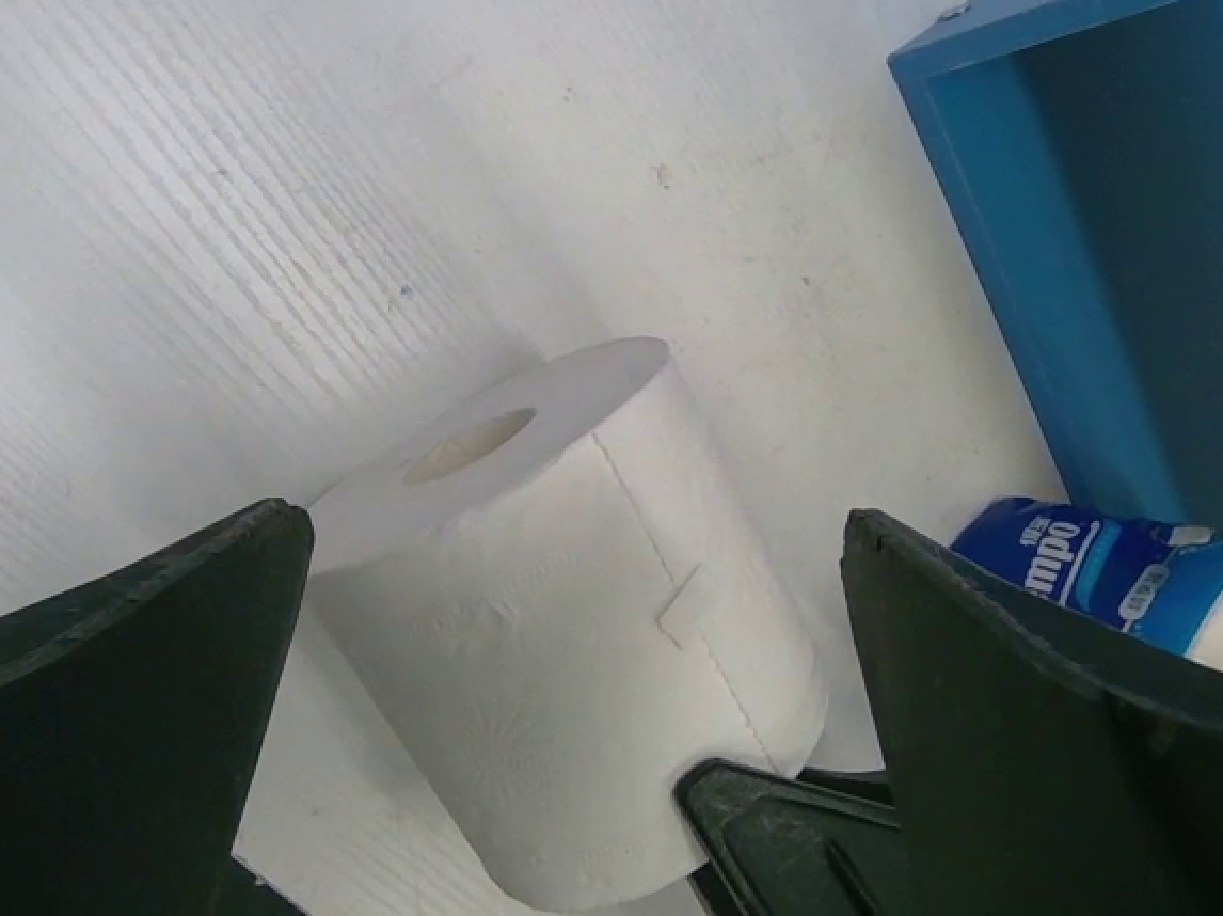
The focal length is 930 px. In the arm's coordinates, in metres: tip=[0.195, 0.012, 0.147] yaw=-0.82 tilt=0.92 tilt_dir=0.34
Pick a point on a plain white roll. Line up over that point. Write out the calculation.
Plain white roll: at (551, 601)
Where the gripper would land: (471, 482)
Gap right in the picture ≈ 0.014 m
Gap up in the picture ≈ -0.024 m
Picture right, in the arm's axes = (cos(yaw), sin(yaw)) = (cos(-0.82), sin(-0.82)) = (0.682, -0.731)
Picture up, in the arm's axes = (-sin(yaw), cos(yaw)) = (0.731, 0.682)
Move = gap right × picture right + gap up × picture up = 0.014 × (0.682, -0.731) + (-0.024) × (0.731, 0.682) = (-0.008, -0.027) m
Goal = tip + move = (0.195, 0.012) + (-0.008, -0.027) = (0.187, -0.015) m
Distance to move = √((-0.008)² + (-0.027)²) = 0.028 m
Already lined up (within 0.02 m)? 0.028 ≥ 0.02, so no
